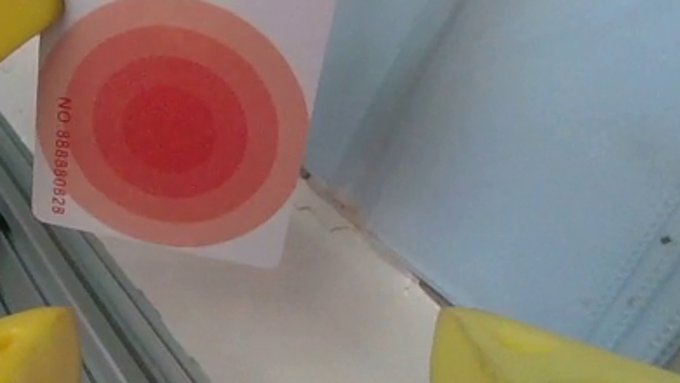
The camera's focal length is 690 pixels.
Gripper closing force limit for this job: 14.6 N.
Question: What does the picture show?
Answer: A white card printed with red concentric circles is near yellow gripper fingers, with a pale surface, a light blue panel and grey metal rails around it.

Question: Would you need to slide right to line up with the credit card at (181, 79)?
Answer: No

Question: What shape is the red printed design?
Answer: It is a set of concentric circles.

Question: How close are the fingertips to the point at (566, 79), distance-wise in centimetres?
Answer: 8.5

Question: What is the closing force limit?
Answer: The closing force limit is 14.6 N.

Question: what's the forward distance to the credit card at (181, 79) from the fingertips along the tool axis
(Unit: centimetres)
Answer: 4.6

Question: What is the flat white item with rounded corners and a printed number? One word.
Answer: Card

